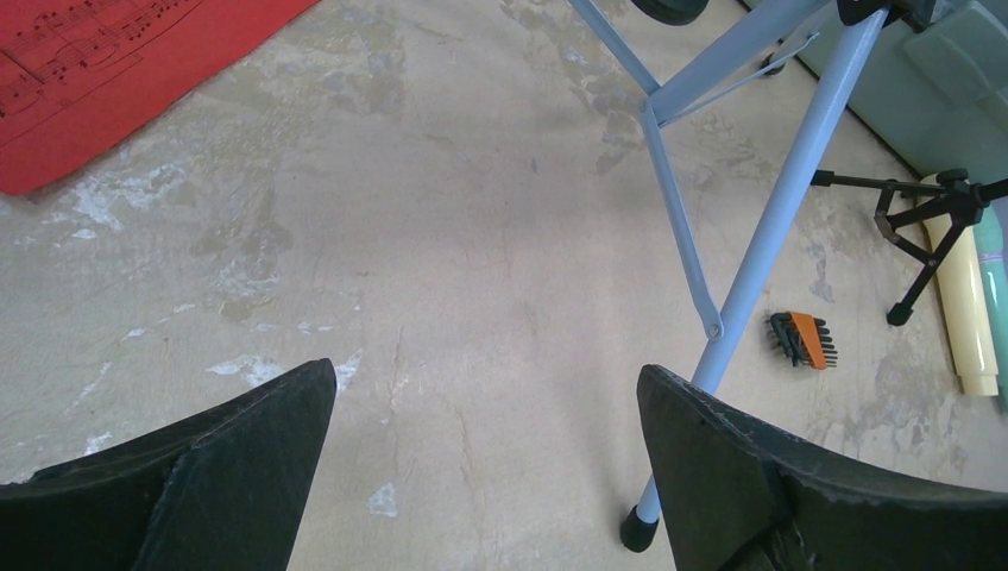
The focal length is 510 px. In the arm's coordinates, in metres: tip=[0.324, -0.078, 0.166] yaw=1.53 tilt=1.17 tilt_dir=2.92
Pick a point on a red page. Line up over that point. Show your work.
Red page: at (102, 58)
Going straight down, the gripper lands at: (386, 405)
Error right in the picture ≈ -0.160 m
Error up in the picture ≈ 0.169 m
Picture right, in the arm's axes = (cos(yaw), sin(yaw)) = (cos(1.53), sin(1.53)) = (0.041, 0.999)
Picture up, in the arm's axes = (-sin(yaw), cos(yaw)) = (-0.999, 0.041)
Move = error right × picture right + error up × picture up = -0.160 × (0.041, 0.999) + 0.169 × (-0.999, 0.041) = (-0.175, -0.153) m
Goal = tip + move = (0.324, -0.078) + (-0.175, -0.153) = (0.149, -0.231) m
Distance to move = √((-0.175)² + (-0.153)²) = 0.232 m
Lined up before moving (within 0.02 m)? 0.232 ≥ 0.02, so no
